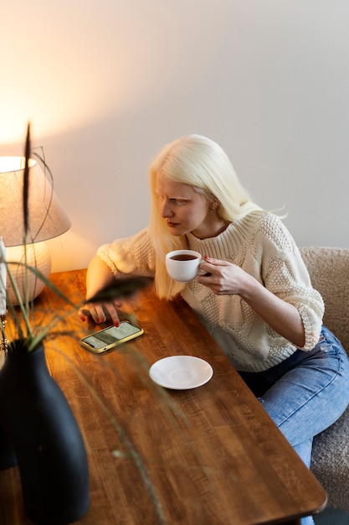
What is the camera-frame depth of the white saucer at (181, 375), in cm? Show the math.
Edge pixels: (148, 373), (213, 373)
Physical size across the view ≈ 15.0 cm
Size in pixels = 213 - 148 = 65 px
Focal length ≈ 670 px
Depth = focal length × physical size / size in pixels = 670 × 15.0 / 65 = 154.6 cm
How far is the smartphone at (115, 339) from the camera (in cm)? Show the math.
Edge pixels: (85, 348), (137, 326)
Physical size across the view ≈ 14.7 cm
Size in pixels = √((137 - 85)² + (348 - 326)²) = 56 px
Depth = focal length × physical size / size in pixels = 670 × 14.7 / 56 = 175.9 cm
